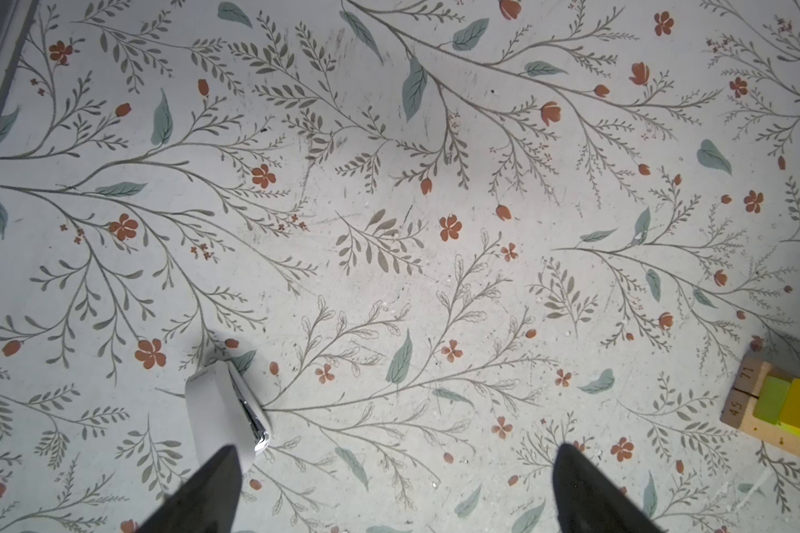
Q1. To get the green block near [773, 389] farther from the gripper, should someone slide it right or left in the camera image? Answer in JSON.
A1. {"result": "right"}

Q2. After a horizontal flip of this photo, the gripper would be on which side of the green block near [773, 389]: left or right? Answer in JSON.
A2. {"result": "right"}

